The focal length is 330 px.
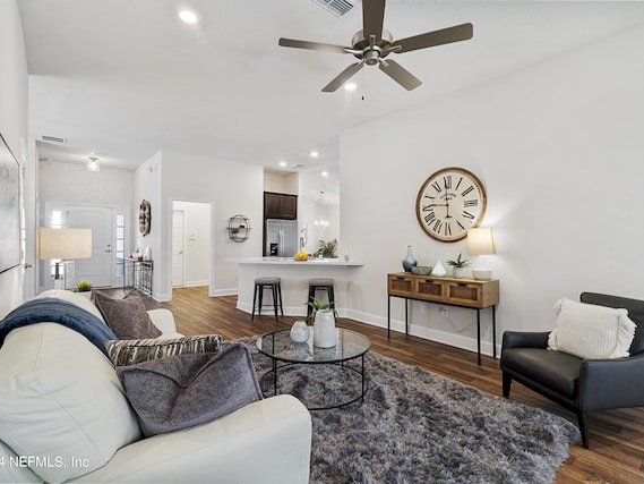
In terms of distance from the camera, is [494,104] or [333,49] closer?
[333,49]

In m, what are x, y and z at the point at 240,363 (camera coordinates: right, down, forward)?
(-0.30, 0.44, 1.19)

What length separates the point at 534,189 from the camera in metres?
3.15

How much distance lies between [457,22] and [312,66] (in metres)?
1.35

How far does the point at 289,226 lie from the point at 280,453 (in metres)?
7.33

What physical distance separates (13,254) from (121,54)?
2177mm

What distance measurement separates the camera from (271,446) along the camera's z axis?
3.65 ft

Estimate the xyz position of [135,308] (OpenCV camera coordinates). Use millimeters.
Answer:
(-1346, 482, 2365)

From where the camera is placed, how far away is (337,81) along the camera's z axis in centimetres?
280

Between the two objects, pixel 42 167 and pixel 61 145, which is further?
pixel 42 167

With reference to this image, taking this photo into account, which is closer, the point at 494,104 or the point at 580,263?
the point at 580,263

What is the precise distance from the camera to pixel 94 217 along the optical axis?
797 cm

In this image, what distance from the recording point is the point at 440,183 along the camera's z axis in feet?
12.7

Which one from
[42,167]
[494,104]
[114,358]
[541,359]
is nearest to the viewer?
[114,358]

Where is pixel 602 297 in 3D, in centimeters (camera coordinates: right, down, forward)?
(216, 43, 247)

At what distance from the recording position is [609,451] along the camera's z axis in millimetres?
1879

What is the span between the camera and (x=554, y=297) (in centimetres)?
303

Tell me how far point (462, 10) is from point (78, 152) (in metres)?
7.40

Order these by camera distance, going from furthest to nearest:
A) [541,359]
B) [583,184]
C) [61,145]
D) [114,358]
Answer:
[61,145] → [583,184] → [541,359] → [114,358]

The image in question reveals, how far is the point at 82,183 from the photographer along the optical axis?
25.6 feet

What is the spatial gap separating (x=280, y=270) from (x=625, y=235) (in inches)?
165

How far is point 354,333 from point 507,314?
1743 millimetres

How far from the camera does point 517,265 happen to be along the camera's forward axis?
3272mm
